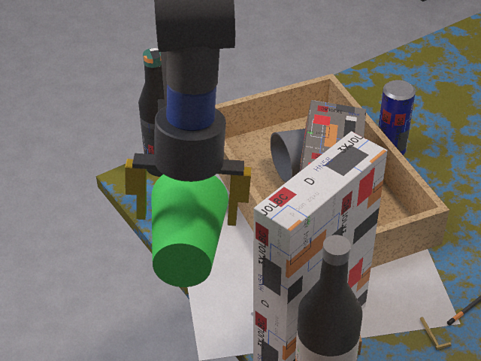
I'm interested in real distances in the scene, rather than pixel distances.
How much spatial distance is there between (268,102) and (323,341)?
0.62 metres

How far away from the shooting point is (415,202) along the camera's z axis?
1.38 meters

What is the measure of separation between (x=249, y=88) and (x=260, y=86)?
0.04m

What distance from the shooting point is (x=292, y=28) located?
3339mm

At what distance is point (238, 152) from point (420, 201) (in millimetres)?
336

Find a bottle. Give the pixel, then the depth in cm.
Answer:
(330, 310), 98.5 cm

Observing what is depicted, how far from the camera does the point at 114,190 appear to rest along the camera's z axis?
1.45 metres

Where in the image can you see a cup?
[186,229]

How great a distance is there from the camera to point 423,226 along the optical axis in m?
1.30

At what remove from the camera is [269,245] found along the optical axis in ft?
3.30

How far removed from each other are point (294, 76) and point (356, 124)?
1764 millimetres

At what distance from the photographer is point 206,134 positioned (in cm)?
83.6

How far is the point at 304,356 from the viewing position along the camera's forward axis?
104.6 centimetres

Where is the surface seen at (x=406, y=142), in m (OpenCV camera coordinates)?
(0.284, -0.065, 1.489)

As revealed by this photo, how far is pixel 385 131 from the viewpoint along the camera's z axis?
146.8cm

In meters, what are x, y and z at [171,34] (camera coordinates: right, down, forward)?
(-0.060, -0.128, 0.763)

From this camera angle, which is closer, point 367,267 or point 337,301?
point 337,301

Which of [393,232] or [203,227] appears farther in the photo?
[393,232]

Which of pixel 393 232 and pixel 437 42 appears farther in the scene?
pixel 437 42
